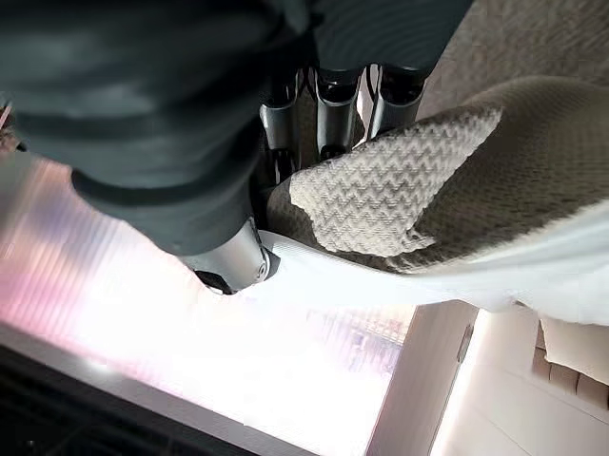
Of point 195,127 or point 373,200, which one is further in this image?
point 373,200

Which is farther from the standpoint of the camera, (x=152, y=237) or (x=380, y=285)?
(x=380, y=285)

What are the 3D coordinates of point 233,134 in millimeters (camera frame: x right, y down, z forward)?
(-12, -23, 63)

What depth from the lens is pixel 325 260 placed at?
101 mm

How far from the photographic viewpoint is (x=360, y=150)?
0.08m

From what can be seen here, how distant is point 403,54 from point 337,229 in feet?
0.16

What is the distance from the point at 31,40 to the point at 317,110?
10.1 cm

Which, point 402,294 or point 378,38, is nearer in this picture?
point 378,38

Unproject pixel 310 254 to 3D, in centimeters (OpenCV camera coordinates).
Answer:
(0.7, 0.4, 9.9)

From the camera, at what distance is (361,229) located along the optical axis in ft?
0.29

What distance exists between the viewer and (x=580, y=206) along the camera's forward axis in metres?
0.09

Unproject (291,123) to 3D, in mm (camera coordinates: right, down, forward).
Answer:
(1, -48, 121)

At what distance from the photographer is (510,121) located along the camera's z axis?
0.394 feet

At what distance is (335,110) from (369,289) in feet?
0.24

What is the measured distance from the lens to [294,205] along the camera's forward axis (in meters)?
0.10

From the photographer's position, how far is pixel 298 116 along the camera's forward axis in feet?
0.41

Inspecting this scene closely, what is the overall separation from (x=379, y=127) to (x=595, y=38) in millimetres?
244

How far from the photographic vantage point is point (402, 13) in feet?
0.22

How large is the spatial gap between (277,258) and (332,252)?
20mm

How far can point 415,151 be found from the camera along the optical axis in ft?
0.26

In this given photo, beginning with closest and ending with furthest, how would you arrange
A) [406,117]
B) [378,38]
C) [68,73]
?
[68,73] < [378,38] < [406,117]

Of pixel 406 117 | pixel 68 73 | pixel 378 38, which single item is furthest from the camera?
pixel 406 117

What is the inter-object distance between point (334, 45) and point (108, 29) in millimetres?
51
